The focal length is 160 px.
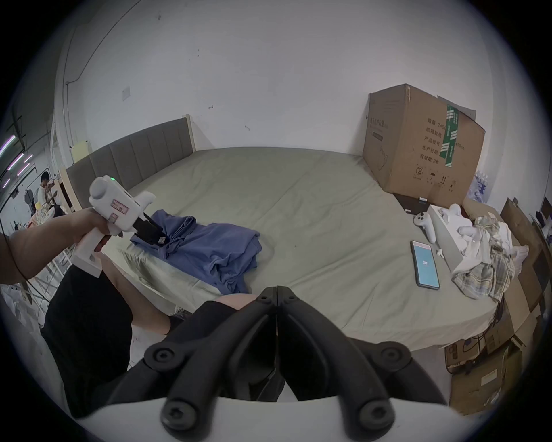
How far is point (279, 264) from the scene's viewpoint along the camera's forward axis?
36.2 centimetres

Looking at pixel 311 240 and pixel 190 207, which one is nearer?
pixel 311 240

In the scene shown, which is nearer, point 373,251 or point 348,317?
point 348,317

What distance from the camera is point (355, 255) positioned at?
37.1 centimetres

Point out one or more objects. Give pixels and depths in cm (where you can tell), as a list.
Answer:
- white controller [426,224]
- large cardboard box [417,149]
- shirt [215,248]: 32.5 cm
- phone [426,266]

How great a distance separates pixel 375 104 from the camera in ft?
2.397

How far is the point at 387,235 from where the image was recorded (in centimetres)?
41.8

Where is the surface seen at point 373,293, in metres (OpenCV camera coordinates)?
(0.206, 0.154, 0.284)

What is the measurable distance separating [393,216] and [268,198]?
1.517 ft

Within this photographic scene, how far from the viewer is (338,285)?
1.018 feet

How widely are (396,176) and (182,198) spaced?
94.2 cm

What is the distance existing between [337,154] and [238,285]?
1.103 metres

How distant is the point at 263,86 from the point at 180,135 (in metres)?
0.817

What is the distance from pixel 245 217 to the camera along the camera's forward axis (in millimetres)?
500

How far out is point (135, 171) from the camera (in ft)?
2.704

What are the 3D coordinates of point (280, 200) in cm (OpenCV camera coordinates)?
(1.6, -7.4, 57.4)

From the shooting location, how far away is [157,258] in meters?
0.362

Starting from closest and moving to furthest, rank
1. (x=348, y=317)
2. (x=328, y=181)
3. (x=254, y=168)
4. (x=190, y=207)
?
(x=348, y=317), (x=190, y=207), (x=328, y=181), (x=254, y=168)
